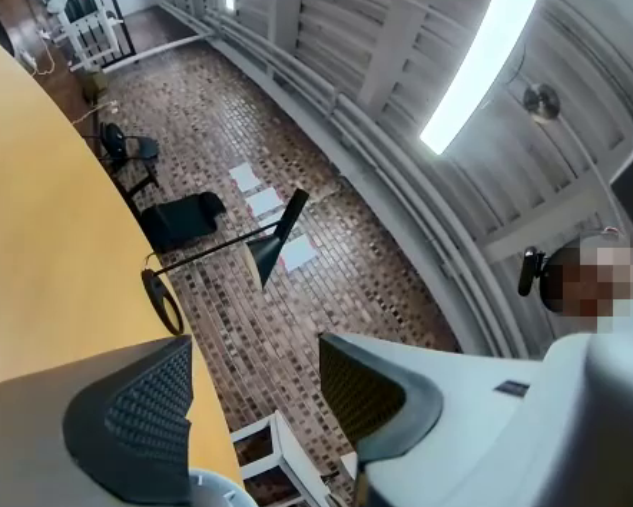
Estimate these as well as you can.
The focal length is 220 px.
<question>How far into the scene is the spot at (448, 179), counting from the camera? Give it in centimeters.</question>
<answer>189.5 centimeters</answer>
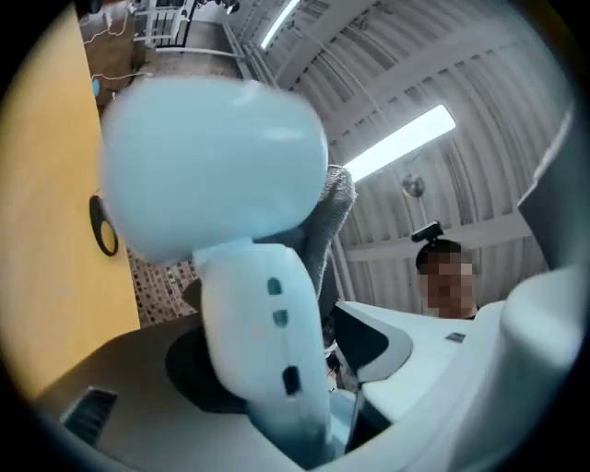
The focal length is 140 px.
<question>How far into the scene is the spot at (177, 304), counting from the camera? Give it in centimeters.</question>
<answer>108.5 centimeters</answer>
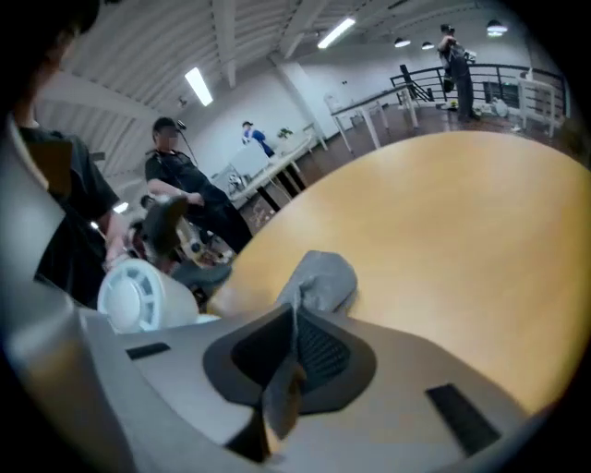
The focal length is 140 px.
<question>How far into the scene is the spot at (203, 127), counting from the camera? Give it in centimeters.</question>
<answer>268.8 centimeters</answer>
